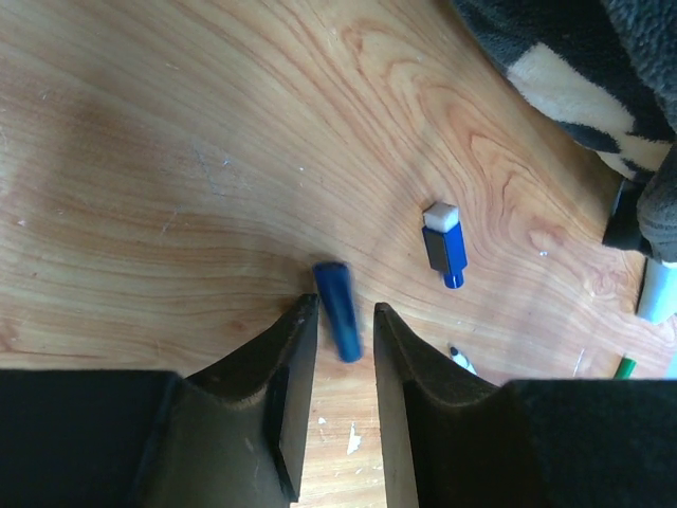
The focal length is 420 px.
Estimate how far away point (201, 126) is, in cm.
11.2
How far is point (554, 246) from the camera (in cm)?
26.1
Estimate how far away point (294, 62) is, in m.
0.123
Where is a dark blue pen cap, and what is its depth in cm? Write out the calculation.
Pixel: (332, 275)
Opposite edges: (327, 314), (353, 307)
Size in the image = sqrt((353 - 327)**2 + (314 - 307)**2) = 27 px
True size ~ 1.0 cm
Distance = focal length * true size / size in the image = 420 * 1.0 / 27 = 15.6 cm
